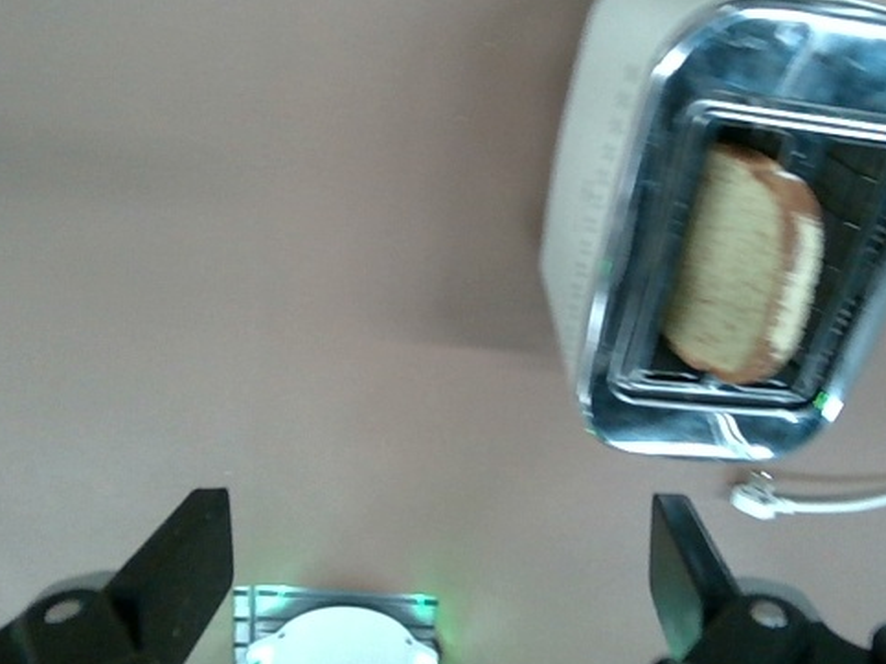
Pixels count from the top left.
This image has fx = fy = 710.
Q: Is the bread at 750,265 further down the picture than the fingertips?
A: no
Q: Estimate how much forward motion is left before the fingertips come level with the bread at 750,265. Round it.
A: 6 in
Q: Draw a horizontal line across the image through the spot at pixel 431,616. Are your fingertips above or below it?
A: above
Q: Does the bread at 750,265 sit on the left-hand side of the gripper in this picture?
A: no
